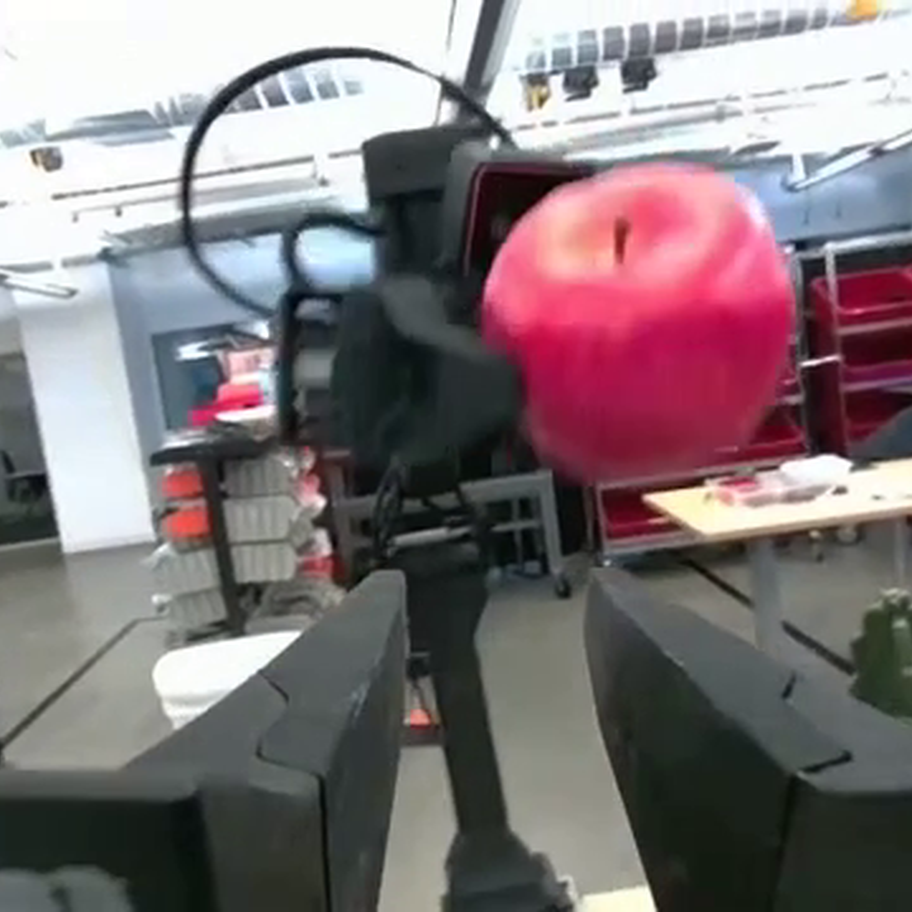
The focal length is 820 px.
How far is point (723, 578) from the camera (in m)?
4.289
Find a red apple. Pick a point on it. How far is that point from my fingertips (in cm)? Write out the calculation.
Where the fingertips would meet: at (493, 601), depth ~ 10.9 cm
Red apple: at (639, 290), depth ~ 19.8 cm
Forward = object depth - fingertip depth = 19.8 - 10.9 = 8.9 cm
Right of the fingertips ~ 4.4 cm
Down from the fingertips ~ -6.0 cm
Total distance = sqrt(forward**2 + right**2 + down**2) = sqrt(8.9**2 + 4.4**2 + (-6.0)**2) = 11.6 cm
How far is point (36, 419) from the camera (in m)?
5.809
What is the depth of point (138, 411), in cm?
575.0
